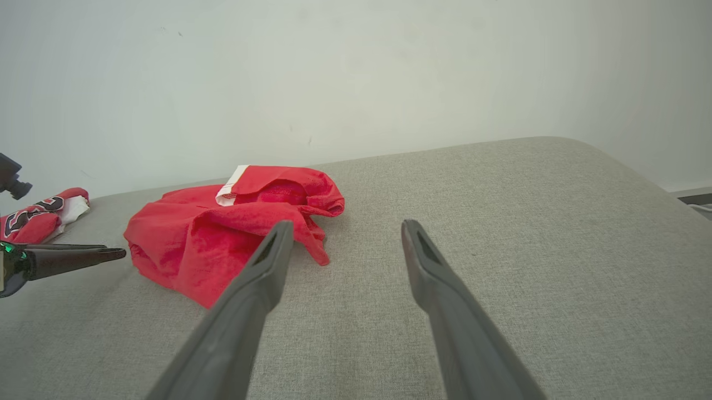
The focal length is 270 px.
Input: what depth is point (343, 31) at
Answer in a sentence.
Output: I'd estimate 47.8 centimetres.
Input: point (144, 140) further than 30 centimetres from cam
Output: Yes.
Input: Based on this photo, what's the distance between point (364, 122) and point (62, 113)? Tell me briefly.
Output: About 66.0 centimetres.
Input: farther from camera: point (395, 311) or point (130, 15)? Answer in a sentence.
Output: It would be point (130, 15).
